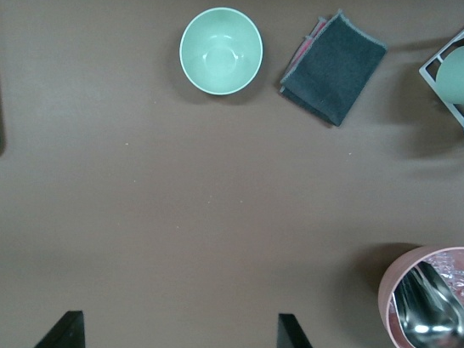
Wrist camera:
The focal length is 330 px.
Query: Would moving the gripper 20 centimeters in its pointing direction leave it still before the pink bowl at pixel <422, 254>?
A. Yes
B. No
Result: A. Yes
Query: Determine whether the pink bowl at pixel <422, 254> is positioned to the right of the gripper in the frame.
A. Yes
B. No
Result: A. Yes
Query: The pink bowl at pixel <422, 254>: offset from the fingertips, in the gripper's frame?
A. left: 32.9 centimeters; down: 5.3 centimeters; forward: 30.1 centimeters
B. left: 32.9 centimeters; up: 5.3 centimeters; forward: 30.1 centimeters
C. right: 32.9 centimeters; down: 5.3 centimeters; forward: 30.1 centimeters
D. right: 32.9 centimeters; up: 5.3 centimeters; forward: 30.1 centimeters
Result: C. right: 32.9 centimeters; down: 5.3 centimeters; forward: 30.1 centimeters
